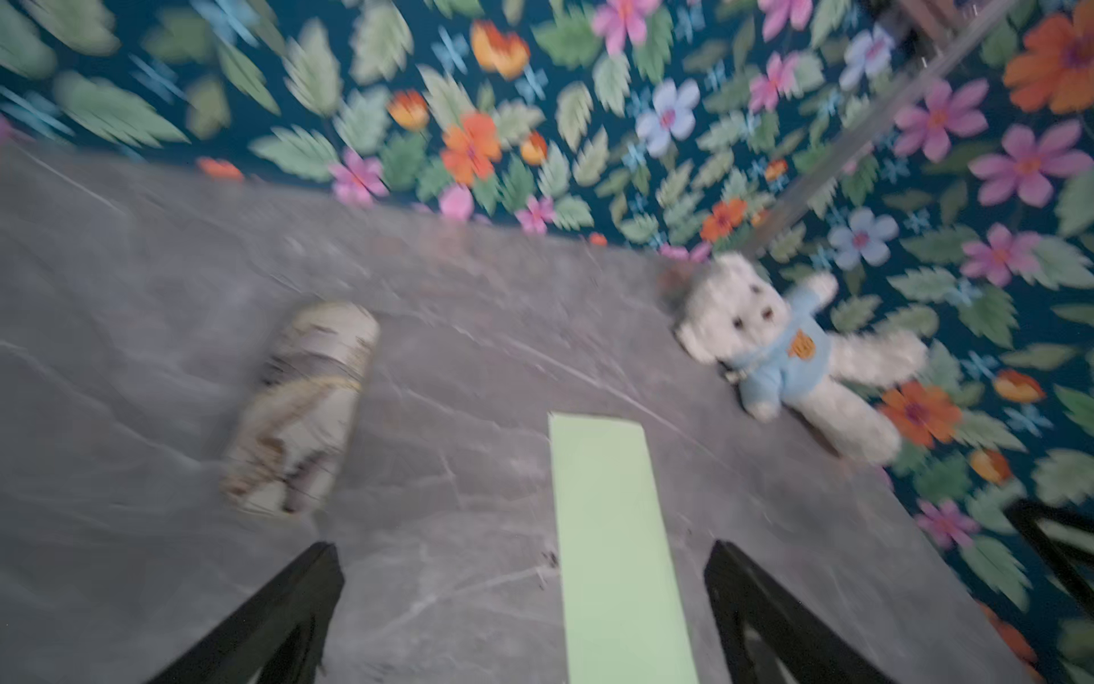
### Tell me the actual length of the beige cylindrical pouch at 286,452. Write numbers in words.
Six inches.

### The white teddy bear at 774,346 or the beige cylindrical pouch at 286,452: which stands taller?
The white teddy bear.

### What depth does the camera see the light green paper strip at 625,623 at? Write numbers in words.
Eleven inches.

